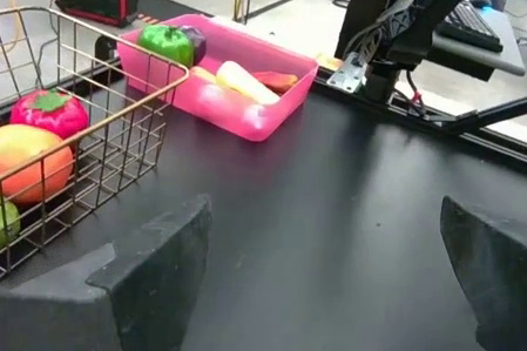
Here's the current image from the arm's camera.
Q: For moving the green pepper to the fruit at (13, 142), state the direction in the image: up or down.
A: down
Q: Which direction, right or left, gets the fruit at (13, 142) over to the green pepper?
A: right
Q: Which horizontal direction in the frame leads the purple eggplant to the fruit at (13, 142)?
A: left
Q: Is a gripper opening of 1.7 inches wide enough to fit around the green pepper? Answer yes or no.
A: no
